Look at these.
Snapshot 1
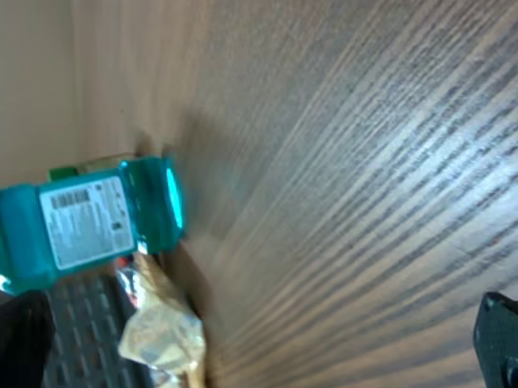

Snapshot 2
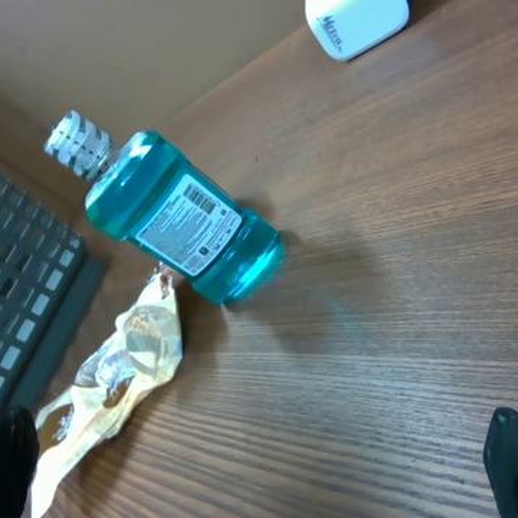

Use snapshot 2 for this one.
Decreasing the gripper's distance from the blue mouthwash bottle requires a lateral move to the left.
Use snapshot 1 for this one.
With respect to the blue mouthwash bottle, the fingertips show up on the right side of the frame.
